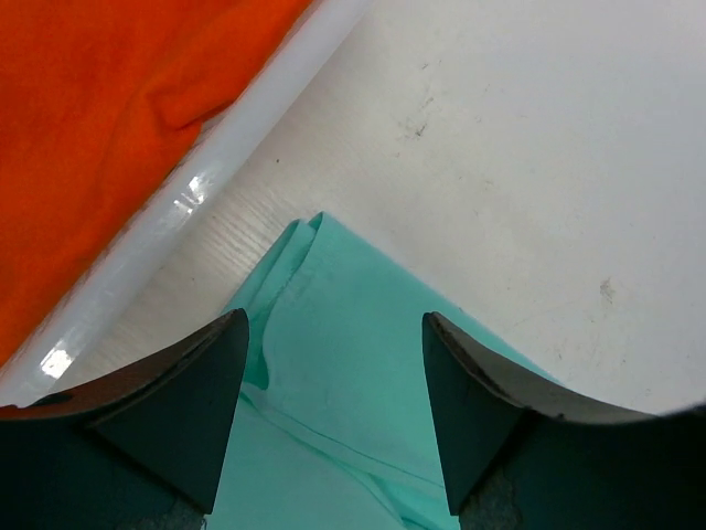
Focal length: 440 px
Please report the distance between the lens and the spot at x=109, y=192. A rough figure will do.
154 millimetres.
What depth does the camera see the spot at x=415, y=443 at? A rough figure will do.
283 millimetres.
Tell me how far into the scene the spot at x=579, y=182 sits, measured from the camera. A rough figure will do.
325 millimetres.
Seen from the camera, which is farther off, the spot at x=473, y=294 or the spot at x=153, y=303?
The spot at x=473, y=294.
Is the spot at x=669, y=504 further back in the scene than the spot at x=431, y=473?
No.
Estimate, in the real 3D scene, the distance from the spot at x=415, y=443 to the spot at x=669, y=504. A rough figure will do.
260 millimetres.
